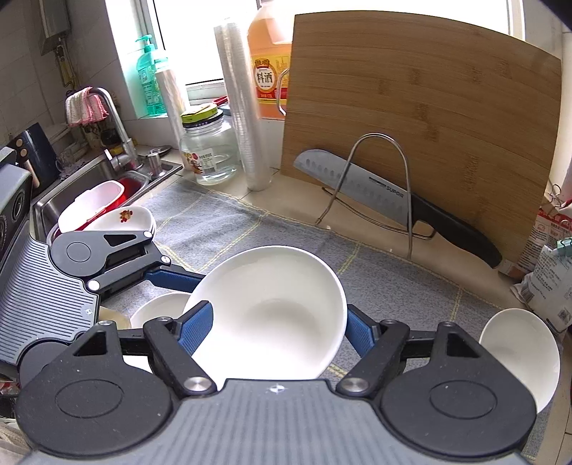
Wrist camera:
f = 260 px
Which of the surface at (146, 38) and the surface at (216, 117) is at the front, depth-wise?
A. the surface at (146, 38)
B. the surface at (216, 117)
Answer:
B.
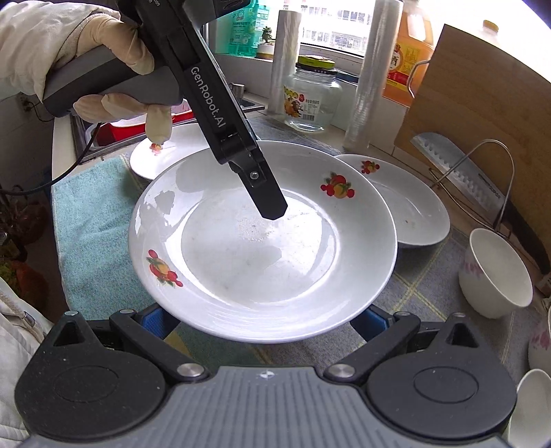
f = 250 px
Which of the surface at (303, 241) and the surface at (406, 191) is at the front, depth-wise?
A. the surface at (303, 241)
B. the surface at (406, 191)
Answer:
A.
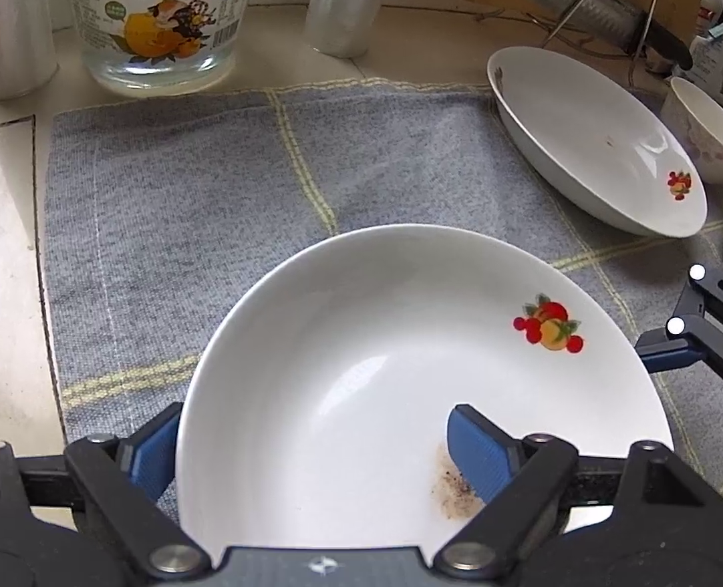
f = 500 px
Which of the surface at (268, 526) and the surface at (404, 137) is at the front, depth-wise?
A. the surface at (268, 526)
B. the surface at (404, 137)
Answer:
A.
